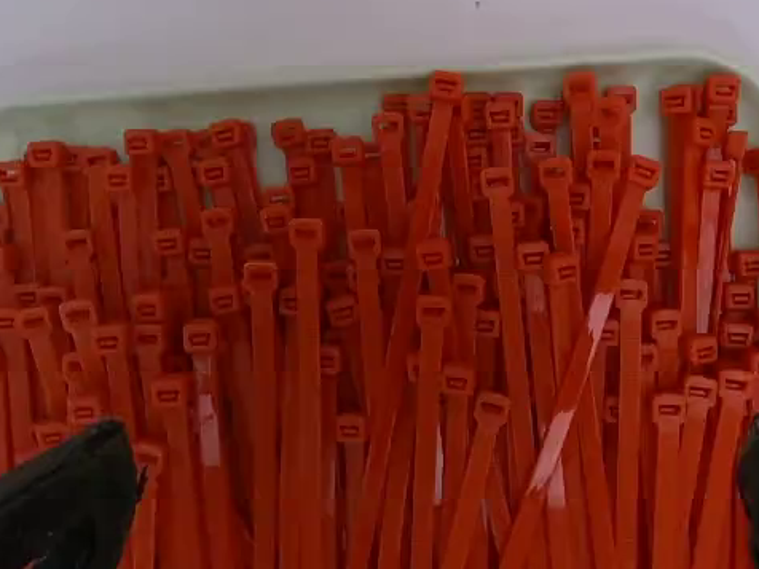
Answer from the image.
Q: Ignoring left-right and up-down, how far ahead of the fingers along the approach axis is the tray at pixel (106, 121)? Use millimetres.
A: About 116 millimetres.
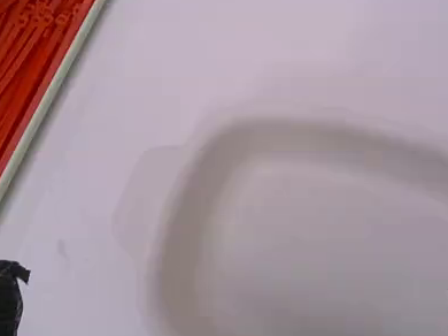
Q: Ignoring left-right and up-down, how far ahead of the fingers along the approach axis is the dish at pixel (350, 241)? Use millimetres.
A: About 126 millimetres.
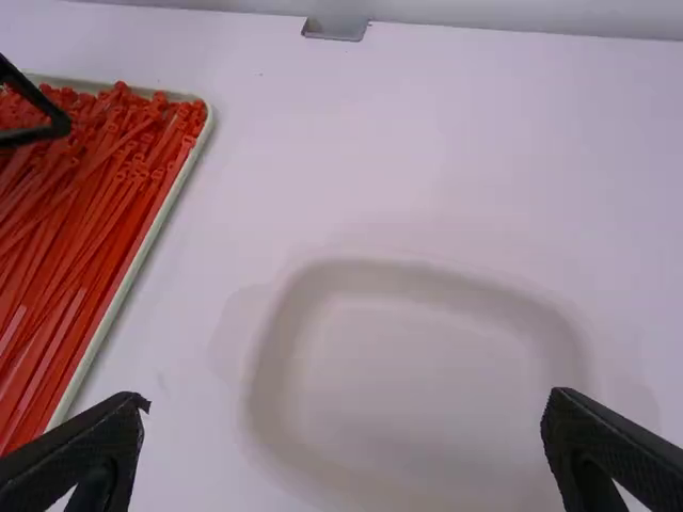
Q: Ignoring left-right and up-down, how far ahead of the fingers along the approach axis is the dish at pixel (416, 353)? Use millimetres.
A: About 146 millimetres.
